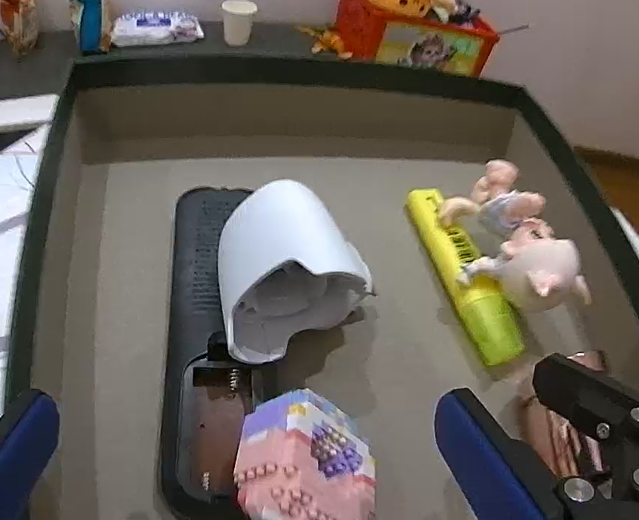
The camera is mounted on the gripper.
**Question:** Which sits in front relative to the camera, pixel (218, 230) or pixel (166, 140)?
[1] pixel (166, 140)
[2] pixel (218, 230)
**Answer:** [2]

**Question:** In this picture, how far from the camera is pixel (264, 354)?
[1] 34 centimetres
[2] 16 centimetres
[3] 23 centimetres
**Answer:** [2]

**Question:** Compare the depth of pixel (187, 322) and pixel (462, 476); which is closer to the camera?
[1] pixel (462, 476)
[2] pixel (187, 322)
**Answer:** [1]

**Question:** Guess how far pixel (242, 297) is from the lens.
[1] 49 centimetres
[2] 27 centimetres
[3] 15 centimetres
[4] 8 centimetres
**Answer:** [3]

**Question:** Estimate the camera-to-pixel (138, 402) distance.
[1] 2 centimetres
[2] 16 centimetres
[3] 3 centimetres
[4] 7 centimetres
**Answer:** [2]

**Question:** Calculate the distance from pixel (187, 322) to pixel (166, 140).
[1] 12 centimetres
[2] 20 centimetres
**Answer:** [1]

